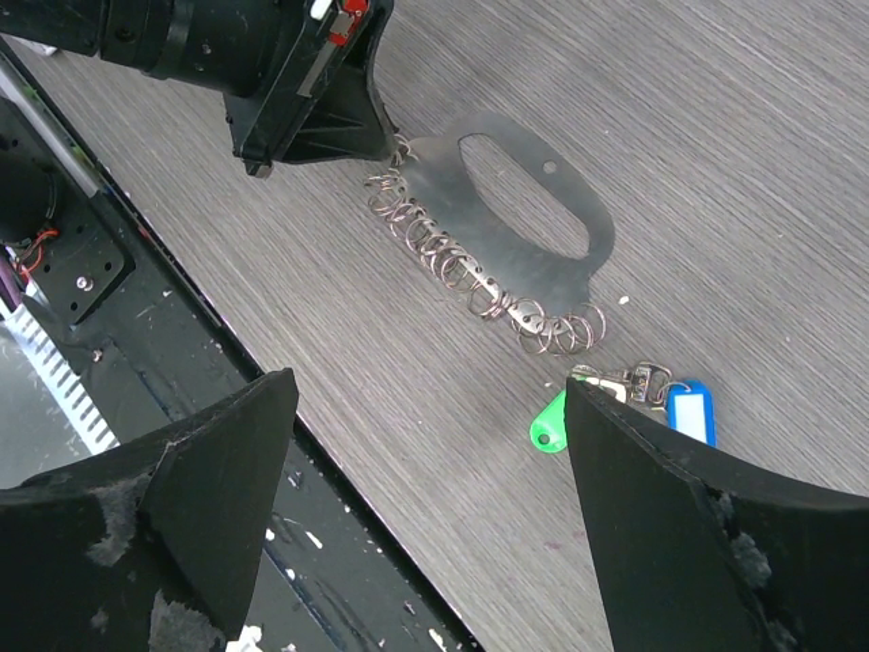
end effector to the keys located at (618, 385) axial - 7.5 cm
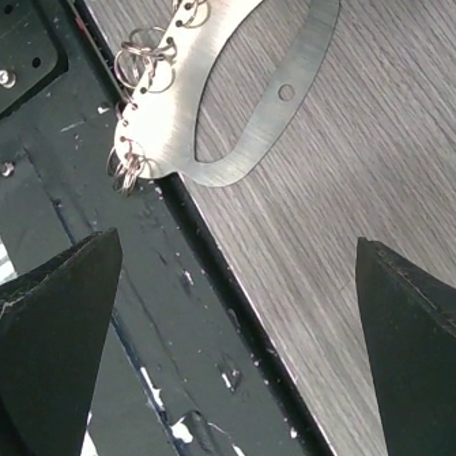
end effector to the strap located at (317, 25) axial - 14.3 cm
